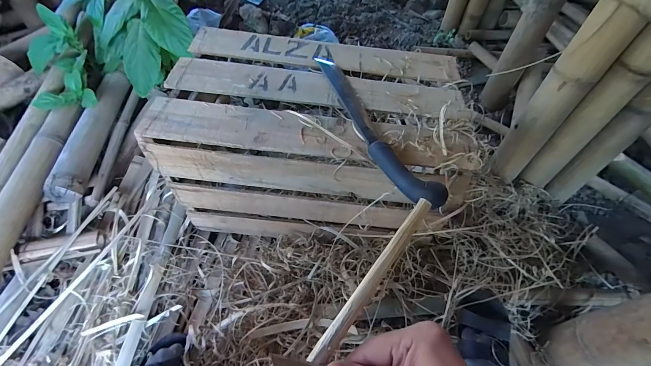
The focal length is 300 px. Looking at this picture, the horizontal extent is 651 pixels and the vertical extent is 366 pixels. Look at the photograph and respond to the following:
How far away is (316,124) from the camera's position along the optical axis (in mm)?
530

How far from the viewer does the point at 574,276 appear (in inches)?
30.04

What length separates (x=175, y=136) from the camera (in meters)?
0.507

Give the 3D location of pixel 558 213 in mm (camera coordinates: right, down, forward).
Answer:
(686, 89, 880)

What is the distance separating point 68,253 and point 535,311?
1063 mm

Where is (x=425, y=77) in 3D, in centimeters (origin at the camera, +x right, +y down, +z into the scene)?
(21.5, -22.8, 64.2)

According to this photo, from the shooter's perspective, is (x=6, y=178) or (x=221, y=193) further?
(x=6, y=178)

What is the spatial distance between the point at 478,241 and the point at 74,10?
4.548 ft

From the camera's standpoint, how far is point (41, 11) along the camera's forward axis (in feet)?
2.718

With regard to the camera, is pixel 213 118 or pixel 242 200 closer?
pixel 213 118

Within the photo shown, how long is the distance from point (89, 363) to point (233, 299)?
304 mm

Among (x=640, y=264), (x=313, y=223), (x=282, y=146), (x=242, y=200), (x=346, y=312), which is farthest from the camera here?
(x=640, y=264)

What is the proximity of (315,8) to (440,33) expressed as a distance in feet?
1.961

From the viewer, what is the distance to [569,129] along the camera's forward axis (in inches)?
27.53

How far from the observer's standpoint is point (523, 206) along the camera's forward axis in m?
0.753

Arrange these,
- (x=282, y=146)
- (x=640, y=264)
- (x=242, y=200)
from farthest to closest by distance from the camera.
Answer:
(x=640, y=264), (x=242, y=200), (x=282, y=146)

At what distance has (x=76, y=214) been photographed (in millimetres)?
753

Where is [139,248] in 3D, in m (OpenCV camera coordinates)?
(-0.452, 0.160, 0.726)

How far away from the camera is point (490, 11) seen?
1321 millimetres

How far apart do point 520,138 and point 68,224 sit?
3.720 feet

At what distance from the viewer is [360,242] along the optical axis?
2.324ft

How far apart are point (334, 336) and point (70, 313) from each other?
75.5cm
